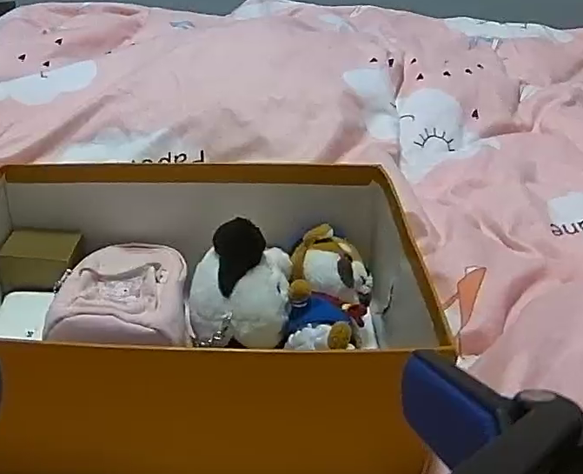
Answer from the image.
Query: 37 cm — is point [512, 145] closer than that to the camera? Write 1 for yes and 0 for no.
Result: 0
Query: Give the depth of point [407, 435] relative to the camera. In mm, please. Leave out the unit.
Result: 332
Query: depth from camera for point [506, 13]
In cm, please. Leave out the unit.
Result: 201.5
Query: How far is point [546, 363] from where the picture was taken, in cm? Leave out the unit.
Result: 32.9
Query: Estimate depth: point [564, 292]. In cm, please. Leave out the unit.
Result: 39.0
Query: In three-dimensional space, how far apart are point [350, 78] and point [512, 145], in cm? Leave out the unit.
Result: 20.6
